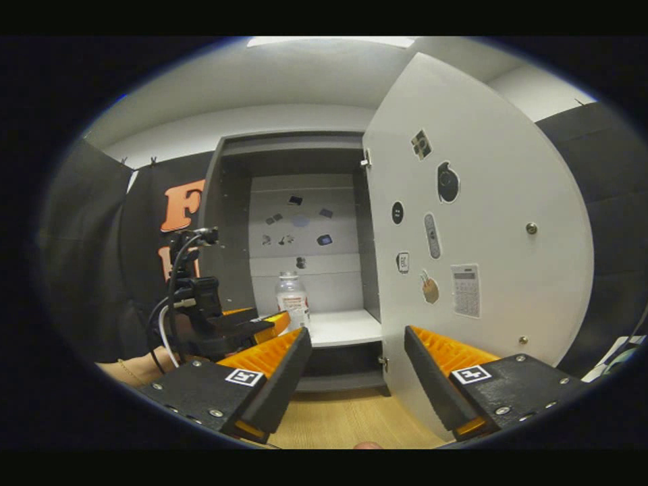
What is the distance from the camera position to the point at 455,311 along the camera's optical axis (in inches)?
6.51

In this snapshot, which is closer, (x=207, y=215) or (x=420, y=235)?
(x=420, y=235)

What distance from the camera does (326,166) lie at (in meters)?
0.685

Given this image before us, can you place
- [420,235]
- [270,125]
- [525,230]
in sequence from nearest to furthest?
[525,230] < [420,235] < [270,125]

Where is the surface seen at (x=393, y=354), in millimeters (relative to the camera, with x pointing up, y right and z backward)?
(-261, 135, -364)

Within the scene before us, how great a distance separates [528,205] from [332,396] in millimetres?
731

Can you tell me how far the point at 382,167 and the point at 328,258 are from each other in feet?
1.491

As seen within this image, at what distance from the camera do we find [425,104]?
18.0cm

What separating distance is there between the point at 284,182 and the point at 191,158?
0.704 meters

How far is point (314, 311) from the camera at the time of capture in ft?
2.410

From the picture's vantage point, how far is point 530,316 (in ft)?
0.256

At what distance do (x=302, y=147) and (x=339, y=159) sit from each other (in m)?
0.146

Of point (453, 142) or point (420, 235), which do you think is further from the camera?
point (420, 235)

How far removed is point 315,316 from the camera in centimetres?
68.4

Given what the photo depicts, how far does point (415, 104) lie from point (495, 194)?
0.188m

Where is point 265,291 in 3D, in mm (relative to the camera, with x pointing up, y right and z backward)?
(-197, -214, -732)

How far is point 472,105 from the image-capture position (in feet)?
0.359

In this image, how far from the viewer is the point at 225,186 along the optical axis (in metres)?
0.512

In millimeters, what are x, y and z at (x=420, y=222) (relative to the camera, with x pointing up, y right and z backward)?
(29, 116, -239)

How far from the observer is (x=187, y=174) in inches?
36.98

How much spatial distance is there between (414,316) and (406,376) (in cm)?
17.1

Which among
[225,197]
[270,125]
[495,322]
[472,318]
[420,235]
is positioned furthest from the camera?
[270,125]

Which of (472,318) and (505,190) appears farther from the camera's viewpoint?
(472,318)
